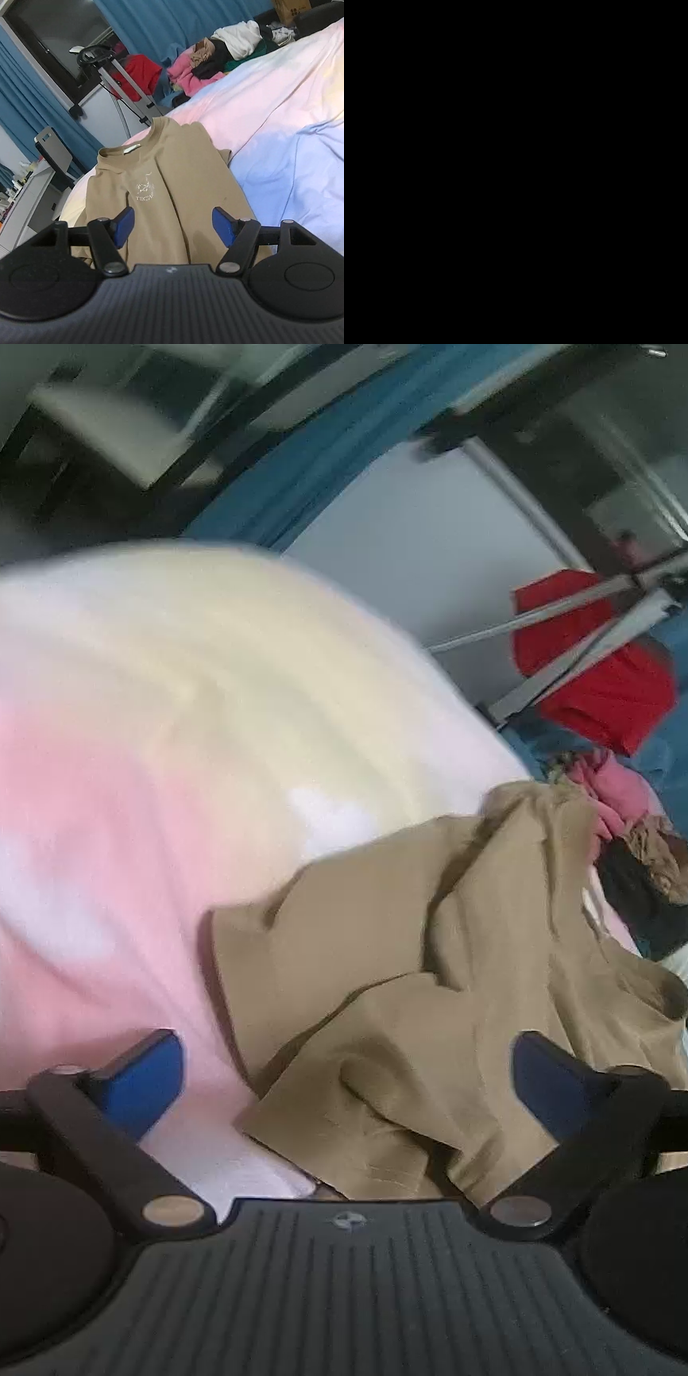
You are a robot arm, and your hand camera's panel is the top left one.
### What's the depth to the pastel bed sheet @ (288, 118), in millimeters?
293

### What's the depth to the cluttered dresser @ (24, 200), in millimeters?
1086

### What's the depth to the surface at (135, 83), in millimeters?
1136

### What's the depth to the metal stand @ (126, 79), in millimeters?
1106

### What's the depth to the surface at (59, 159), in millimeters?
1254

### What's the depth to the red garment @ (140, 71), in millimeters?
1091

